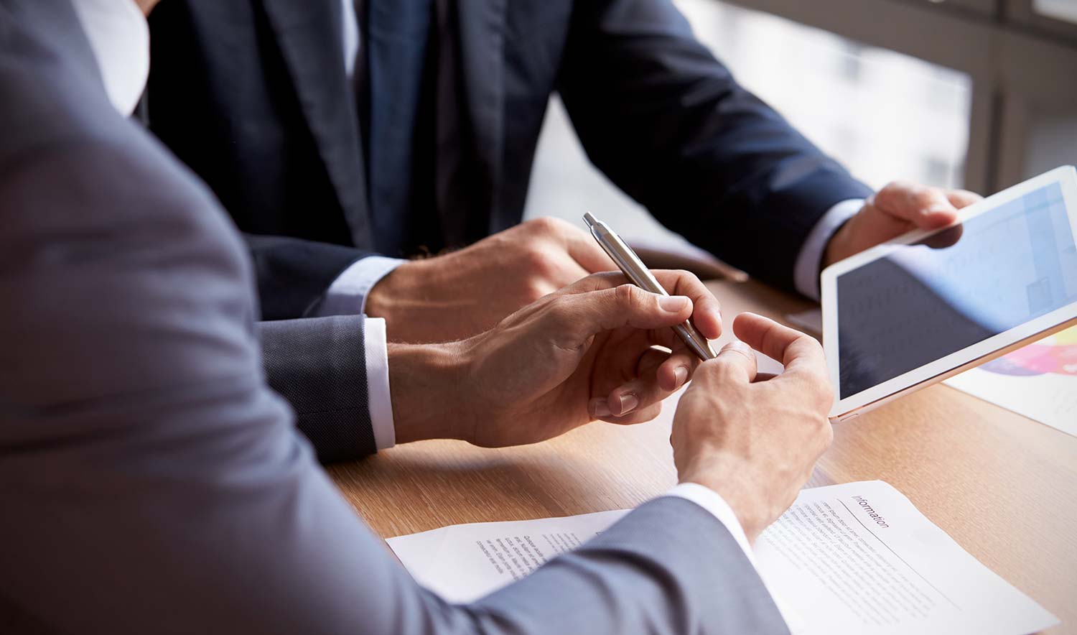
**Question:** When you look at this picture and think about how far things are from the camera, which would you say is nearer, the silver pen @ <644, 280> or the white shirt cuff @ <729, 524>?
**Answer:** the white shirt cuff

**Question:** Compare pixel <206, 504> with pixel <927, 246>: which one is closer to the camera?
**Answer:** pixel <206, 504>

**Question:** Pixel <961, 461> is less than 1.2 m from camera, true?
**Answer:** yes

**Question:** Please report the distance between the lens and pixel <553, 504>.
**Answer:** about 0.796 m

